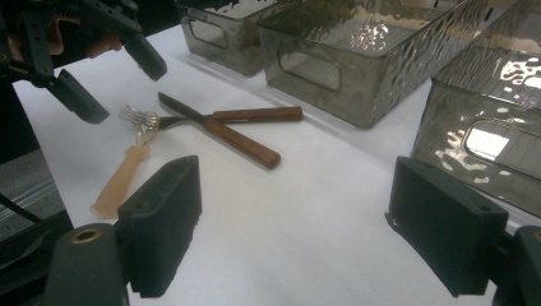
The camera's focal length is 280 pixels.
Tell me the distance between the camera and pixel [26, 170].

The depth is 1256mm.

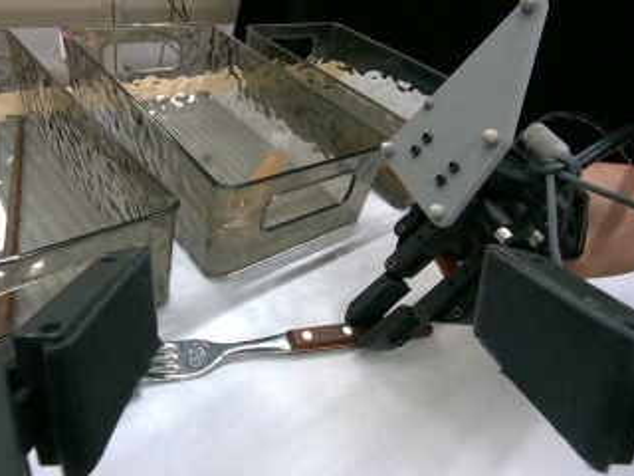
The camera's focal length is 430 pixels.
Tell me the distance between the camera and pixel [197, 304].

The depth is 264mm.

